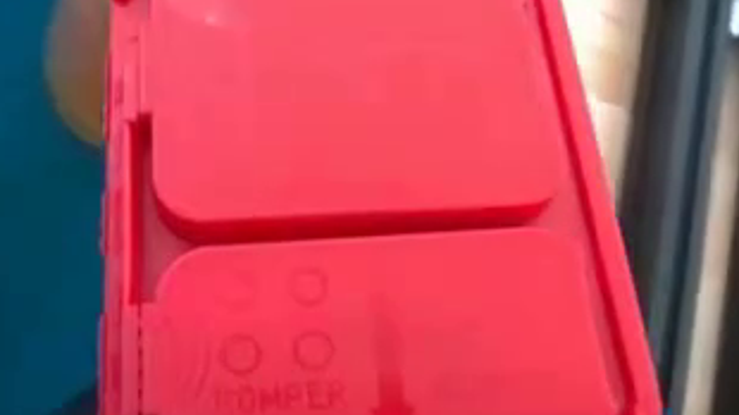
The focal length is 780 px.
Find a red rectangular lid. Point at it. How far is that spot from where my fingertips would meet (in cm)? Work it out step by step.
Where the fingertips would meet: at (359, 362), depth ≈ 10.9 cm
Red rectangular lid: at (377, 382), depth ≈ 6.5 cm
Ahead = object depth - fingertip depth = 6.5 - 10.9 = -4.4 cm
Right of the fingertips ≈ -0.3 cm
Down from the fingertips ≈ -0.6 cm
Total distance = sqrt(ahead^2 + right^2 + down^2) = sqrt((-4.4)^2 + (-0.3)^2 + (-0.6)^2) = 4.5 cm
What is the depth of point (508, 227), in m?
0.073
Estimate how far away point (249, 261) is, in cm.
6.8
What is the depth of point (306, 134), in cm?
7.2
